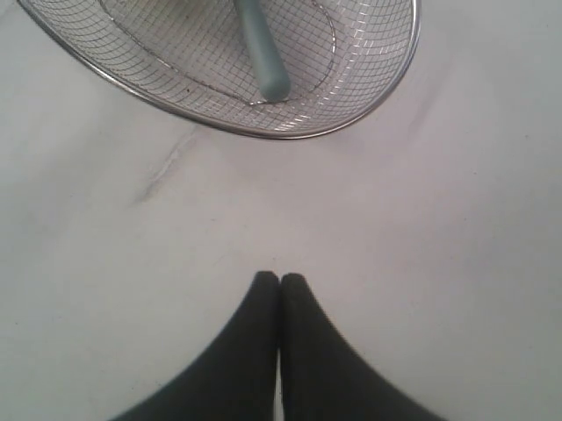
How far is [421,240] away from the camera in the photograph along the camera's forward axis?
33.6 cm

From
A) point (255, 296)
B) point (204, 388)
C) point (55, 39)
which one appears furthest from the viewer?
point (55, 39)

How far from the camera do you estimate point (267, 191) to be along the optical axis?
33.4 cm

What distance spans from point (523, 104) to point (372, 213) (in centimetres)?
15.9

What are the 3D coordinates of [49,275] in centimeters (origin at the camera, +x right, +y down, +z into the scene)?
(-16.5, 6.1, 31.2)

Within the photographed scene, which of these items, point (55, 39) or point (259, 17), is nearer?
point (55, 39)

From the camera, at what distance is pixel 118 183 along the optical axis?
327 millimetres

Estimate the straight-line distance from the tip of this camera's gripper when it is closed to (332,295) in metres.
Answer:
0.212

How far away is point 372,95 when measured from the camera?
289 mm

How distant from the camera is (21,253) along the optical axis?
314 mm

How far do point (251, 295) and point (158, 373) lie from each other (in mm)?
240

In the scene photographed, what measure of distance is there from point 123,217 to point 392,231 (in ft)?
0.668

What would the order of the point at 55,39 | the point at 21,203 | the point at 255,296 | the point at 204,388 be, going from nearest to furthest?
the point at 204,388, the point at 255,296, the point at 55,39, the point at 21,203

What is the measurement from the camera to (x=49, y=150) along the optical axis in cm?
32.8

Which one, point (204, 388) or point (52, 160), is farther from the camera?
point (52, 160)

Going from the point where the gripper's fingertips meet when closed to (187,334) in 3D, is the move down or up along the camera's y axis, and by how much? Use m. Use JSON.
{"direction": "down", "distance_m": 0.071}

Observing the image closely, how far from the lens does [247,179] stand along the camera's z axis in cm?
33.4

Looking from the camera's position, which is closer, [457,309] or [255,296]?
[255,296]

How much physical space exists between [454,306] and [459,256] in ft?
0.124

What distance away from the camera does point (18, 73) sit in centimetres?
33.7

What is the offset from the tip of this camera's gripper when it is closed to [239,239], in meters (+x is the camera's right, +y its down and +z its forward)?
(-0.030, 0.005, 0.206)

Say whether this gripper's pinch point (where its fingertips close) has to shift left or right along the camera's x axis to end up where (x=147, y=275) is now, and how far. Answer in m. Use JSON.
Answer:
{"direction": "left", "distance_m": 0.096}

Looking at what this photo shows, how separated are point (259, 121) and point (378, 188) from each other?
108mm

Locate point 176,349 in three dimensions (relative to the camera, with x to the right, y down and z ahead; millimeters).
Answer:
(-74, 113, 309)

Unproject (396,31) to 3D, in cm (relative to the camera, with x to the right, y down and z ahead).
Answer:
(8.0, -11.0, 30.0)

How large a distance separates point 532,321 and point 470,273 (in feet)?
0.190

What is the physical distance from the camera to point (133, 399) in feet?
0.990
